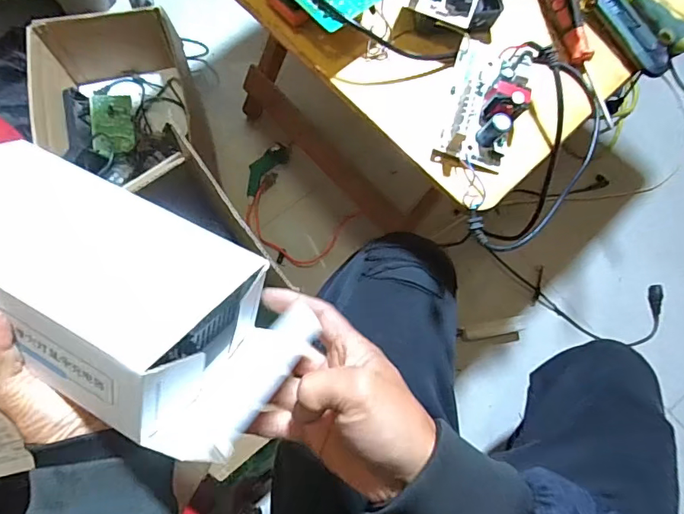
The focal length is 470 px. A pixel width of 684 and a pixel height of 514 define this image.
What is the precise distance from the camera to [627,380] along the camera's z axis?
0.610 metres

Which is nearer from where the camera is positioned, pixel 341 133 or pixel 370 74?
pixel 370 74

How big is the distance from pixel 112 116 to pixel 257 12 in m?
0.609

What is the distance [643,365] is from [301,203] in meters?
0.674

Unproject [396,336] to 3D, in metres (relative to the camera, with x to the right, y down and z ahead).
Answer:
(0.055, 0.080, 0.477)

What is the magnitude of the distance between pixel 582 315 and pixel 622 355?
0.318 meters

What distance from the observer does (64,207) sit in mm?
333

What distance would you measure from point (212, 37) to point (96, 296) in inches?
38.03

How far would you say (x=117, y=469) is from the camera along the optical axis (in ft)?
0.965

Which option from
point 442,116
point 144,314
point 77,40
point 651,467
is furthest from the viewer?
point 77,40

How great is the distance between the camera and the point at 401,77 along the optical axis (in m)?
0.458

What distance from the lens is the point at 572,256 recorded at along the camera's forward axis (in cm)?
97.6

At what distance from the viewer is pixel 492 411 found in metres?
0.909

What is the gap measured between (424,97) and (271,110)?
63.1 cm

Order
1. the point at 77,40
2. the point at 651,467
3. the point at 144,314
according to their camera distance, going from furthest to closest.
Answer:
the point at 77,40, the point at 651,467, the point at 144,314

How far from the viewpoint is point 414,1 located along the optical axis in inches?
17.33

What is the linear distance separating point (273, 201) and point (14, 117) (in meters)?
0.536

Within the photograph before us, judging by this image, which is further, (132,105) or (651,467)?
(132,105)

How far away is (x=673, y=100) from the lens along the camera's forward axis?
1.045 m

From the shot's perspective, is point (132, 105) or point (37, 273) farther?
point (132, 105)

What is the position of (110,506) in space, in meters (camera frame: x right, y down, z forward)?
(-0.139, 0.150, 0.285)

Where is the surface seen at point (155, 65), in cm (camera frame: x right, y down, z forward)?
(-39.1, -40.1, 99.3)

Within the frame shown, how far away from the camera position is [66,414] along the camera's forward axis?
0.941 ft
